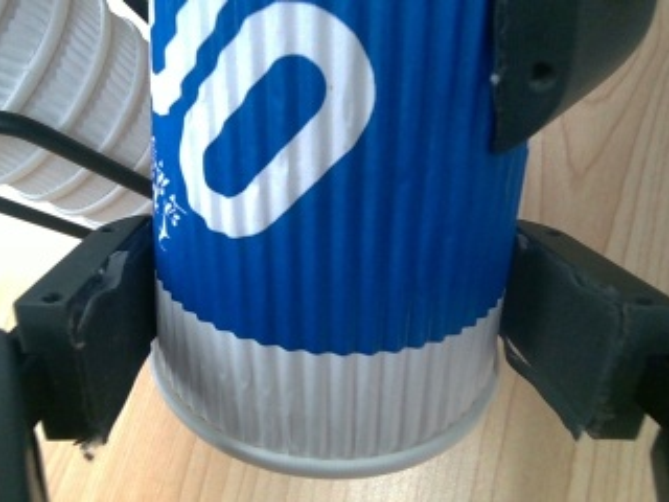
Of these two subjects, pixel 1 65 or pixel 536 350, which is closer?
pixel 536 350

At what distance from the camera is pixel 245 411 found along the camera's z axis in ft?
0.212

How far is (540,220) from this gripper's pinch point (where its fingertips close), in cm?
8.7

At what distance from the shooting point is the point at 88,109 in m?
0.138

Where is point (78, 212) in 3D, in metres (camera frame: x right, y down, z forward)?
(-0.099, -0.015, 0.168)

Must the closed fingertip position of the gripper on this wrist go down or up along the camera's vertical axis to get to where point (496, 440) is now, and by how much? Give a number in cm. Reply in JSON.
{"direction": "down", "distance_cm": 5.8}

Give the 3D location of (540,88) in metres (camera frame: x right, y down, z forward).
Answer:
(0.025, -0.020, 0.057)

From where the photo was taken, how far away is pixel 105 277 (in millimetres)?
67

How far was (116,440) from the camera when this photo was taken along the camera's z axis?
0.722ft

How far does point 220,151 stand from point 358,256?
21mm

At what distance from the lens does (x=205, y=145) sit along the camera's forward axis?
0.055 meters

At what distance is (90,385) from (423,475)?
0.125 metres

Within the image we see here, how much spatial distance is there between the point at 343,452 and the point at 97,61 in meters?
0.137

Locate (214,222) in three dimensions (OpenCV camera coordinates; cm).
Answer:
(-1.6, -0.4, 5.8)

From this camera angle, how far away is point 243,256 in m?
0.058

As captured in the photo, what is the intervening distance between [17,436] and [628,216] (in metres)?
0.167

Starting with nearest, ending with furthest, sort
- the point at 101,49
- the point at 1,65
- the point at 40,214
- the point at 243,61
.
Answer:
the point at 243,61 < the point at 1,65 < the point at 101,49 < the point at 40,214

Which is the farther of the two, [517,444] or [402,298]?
[517,444]

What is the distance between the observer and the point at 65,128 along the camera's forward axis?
0.438ft

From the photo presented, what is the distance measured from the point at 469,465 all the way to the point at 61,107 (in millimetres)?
169

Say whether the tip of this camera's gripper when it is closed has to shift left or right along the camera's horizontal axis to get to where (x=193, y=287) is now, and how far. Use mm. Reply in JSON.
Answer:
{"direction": "left", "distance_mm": 20}

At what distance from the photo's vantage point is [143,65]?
154mm

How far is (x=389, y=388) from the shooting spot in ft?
0.207

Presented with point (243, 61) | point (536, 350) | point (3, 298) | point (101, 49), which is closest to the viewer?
point (243, 61)

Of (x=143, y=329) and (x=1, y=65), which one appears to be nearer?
(x=143, y=329)

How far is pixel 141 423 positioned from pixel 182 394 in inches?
6.84

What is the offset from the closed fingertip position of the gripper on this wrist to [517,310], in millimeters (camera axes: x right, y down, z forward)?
(31, 8, -31)
